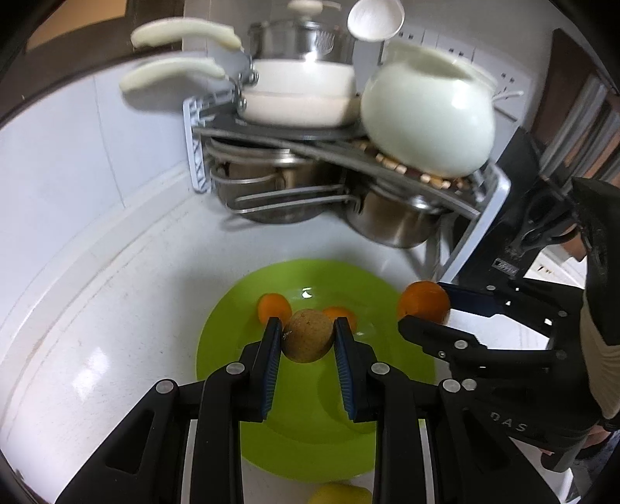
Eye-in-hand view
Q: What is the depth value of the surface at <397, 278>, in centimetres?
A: 29.3
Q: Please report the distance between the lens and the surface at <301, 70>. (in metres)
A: 0.202
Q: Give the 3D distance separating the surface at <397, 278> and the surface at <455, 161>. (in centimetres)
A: 16.3
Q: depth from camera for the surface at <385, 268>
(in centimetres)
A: 30.2
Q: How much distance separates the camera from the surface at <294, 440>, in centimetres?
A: 15.2
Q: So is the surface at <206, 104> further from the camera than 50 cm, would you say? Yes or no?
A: No.
